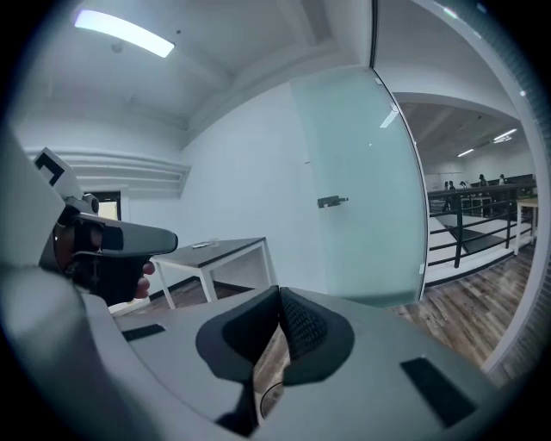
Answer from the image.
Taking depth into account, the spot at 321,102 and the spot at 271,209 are 1.29 m apart.
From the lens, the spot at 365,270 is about 1.04 m away.
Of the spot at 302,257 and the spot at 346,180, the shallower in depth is the spot at 346,180.
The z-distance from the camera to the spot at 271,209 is 1.48 m.
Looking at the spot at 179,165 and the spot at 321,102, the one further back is the spot at 179,165.
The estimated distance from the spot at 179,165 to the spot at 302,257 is 2.46 m.
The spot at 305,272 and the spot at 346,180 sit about 1.04 m from each other.
